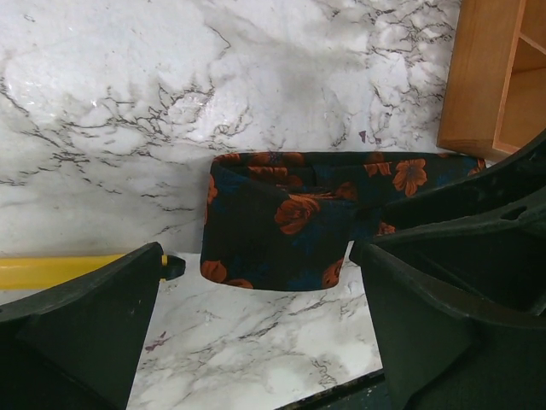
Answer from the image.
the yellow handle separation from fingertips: 10.0 centimetres.
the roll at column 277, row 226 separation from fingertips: 1.9 centimetres.
